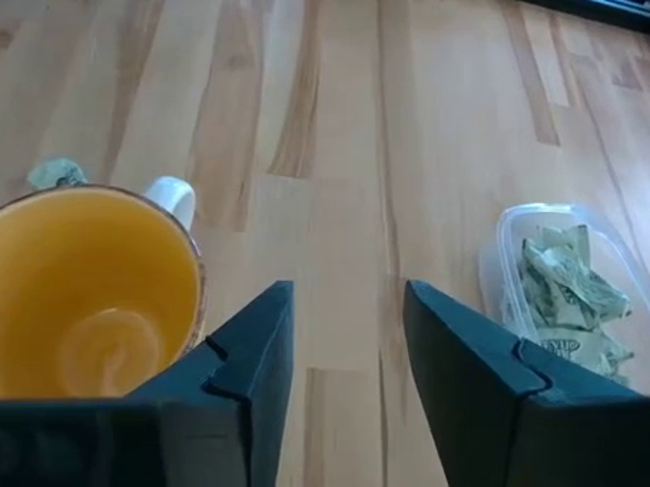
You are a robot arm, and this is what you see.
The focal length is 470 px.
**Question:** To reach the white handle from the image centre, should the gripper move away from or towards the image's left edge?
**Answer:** Towards.

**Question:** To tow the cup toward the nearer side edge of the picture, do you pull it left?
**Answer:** Yes.

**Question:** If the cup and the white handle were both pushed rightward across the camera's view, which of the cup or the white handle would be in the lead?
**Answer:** The white handle.

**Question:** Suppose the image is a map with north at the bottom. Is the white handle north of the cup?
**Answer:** No.

